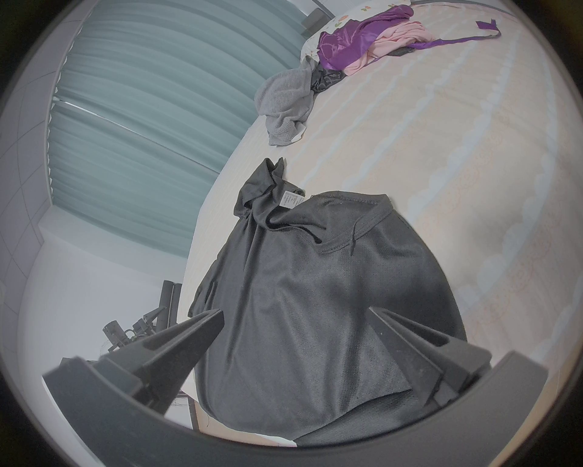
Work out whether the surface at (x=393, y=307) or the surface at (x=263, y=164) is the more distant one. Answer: The surface at (x=263, y=164).
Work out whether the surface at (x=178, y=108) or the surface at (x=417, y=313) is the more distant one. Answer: The surface at (x=178, y=108).
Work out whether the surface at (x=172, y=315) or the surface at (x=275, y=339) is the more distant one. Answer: The surface at (x=172, y=315).
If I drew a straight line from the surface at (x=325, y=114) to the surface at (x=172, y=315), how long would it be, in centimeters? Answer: ~257.5 centimeters.
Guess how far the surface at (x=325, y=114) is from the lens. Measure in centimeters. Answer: ~26.3 centimeters.
